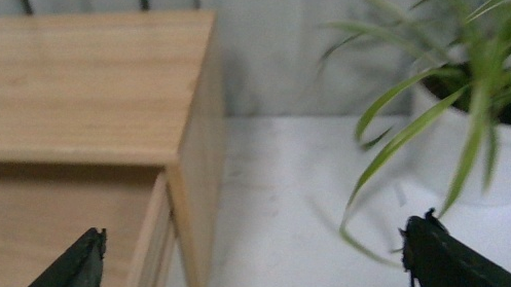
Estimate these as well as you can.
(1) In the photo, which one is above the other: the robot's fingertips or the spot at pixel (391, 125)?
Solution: the spot at pixel (391, 125)
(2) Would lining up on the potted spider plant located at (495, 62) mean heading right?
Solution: yes
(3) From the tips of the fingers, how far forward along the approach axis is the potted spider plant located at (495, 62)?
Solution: roughly 318 mm
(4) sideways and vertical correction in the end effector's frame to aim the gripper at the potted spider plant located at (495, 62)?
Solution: right by 286 mm, then down by 68 mm
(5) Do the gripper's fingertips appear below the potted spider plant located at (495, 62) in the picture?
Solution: yes
